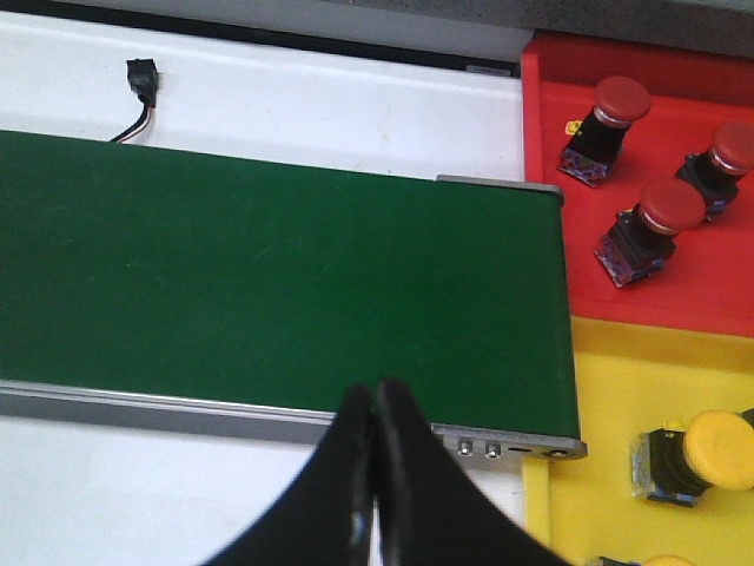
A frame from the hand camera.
Width of the red button at (621, 97) please. Use millimetres. No need to be exact. Digits only.
Answer: 35
which is nearer, the red button at (621, 97) or the yellow button at (719, 441)
Answer: yellow button
Check which of the yellow tray at (645, 377) and the red tray at (700, 91) is farther from the camera.
Answer: red tray
